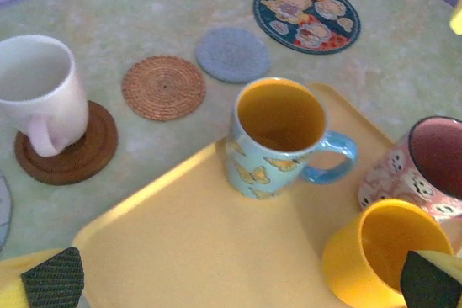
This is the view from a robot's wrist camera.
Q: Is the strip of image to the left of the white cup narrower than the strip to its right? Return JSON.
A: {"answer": "yes"}
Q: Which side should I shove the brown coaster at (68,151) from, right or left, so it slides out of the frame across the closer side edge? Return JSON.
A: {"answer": "right"}
